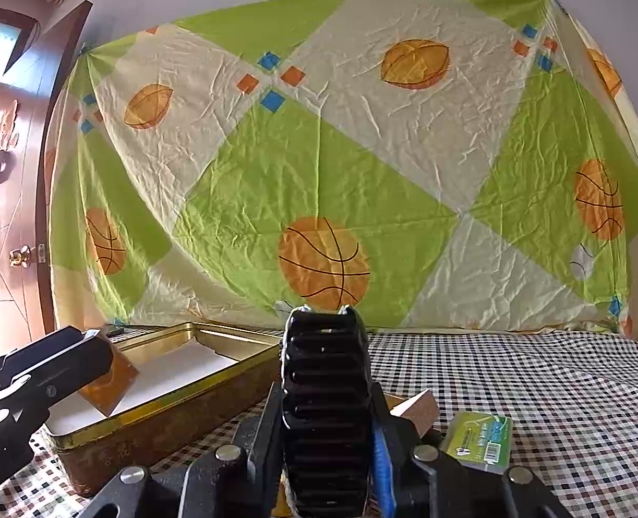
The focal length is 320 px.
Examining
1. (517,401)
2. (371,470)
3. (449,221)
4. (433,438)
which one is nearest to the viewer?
(371,470)

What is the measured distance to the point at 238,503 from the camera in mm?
57

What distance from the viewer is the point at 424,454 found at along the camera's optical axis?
0.227ft

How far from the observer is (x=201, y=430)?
240mm

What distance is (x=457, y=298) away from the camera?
0.51m

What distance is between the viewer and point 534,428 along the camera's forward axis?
21.3 centimetres

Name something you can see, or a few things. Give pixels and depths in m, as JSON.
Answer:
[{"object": "checked cloth", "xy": [581, 419], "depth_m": 0.205}, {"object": "green card", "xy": [479, 440], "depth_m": 0.179}]

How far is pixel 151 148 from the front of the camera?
59.7 centimetres

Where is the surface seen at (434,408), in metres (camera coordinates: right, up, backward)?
(0.092, -0.115, -0.221)

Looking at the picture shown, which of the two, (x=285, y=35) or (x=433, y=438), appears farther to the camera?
(x=285, y=35)

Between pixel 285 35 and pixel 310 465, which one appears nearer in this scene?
pixel 310 465

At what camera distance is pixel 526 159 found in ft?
1.54

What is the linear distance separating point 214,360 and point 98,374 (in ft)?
1.06

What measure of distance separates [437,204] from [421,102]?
0.630 ft

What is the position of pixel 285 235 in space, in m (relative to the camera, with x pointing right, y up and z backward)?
(-0.057, 0.041, -0.553)

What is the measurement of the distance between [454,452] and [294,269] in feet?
1.37

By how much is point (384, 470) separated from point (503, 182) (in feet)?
1.79

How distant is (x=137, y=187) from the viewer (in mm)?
618
